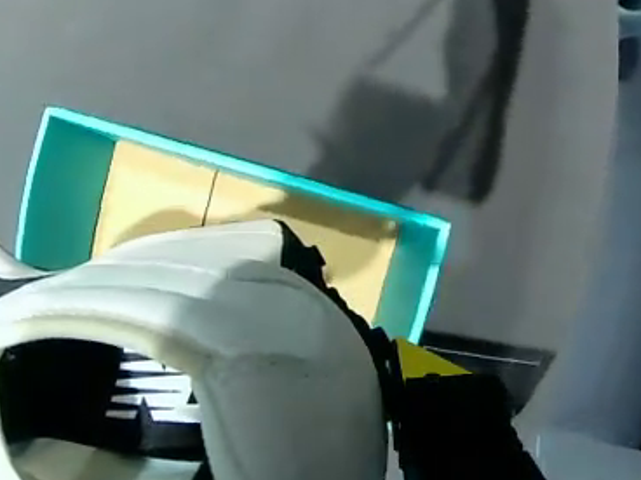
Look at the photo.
Question: Is pixel (408, 310) farther from the camera than pixel (134, 82)?
Answer: no

Question: What's the depth to pixel (380, 117)? Roughly is fine.
Answer: approx. 39cm

Question: How far into the scene is pixel (112, 0), counting from the camera? Roughly is fine.
Answer: approx. 38cm

Question: Depth estimate for pixel (561, 228), please. Roughly is fine.
Answer: approx. 40cm

Question: Tell me the distance from the viewpoint to pixel (242, 117). Roughly is fine.
Answer: approx. 39cm

Question: Pixel (460, 134) — depth? Roughly is fine.
Answer: approx. 39cm

